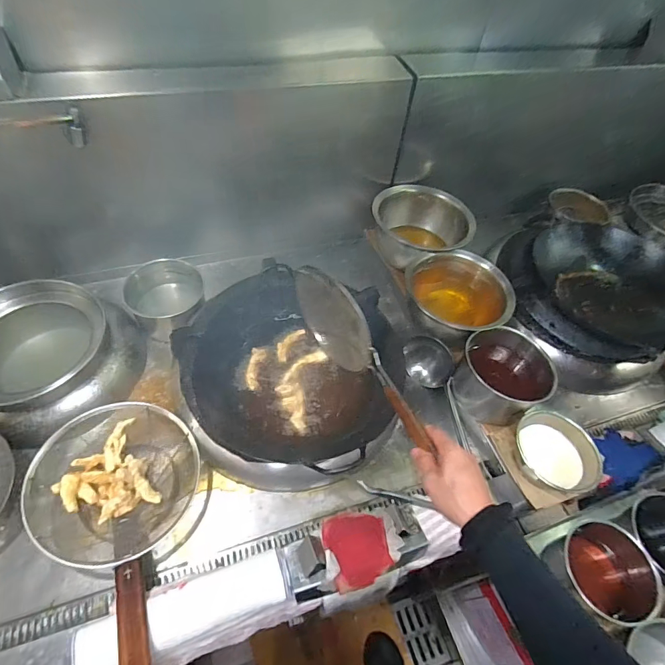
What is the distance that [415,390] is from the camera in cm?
101.2

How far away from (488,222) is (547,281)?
69.1 cm

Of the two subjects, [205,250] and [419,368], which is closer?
[419,368]

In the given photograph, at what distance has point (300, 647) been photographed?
1.279 m

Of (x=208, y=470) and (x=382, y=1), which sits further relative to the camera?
(x=382, y=1)

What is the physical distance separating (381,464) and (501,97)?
4.315 ft

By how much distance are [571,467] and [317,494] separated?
0.529m

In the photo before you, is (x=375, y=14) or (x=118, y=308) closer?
(x=118, y=308)

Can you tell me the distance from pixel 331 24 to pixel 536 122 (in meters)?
0.759

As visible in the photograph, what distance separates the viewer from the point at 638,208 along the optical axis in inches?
51.85

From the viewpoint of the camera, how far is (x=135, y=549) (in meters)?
0.741

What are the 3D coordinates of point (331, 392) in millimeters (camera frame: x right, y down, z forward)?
(-2, 129, 868)

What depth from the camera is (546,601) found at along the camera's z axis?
0.439 metres

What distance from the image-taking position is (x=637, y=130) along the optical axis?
126.0 centimetres

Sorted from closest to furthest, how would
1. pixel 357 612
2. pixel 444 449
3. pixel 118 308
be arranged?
pixel 444 449, pixel 118 308, pixel 357 612

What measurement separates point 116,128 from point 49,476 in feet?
2.802

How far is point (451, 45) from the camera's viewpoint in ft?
3.822

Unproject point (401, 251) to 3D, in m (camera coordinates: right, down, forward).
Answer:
(0.191, -0.222, 1.106)

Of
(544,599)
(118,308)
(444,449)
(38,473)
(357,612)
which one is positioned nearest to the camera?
(544,599)

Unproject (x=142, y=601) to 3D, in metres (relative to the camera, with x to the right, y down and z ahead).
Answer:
(-0.302, 0.426, 0.637)

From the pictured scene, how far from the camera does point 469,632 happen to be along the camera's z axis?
1.103m

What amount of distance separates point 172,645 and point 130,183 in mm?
1085

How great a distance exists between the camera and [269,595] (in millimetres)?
659
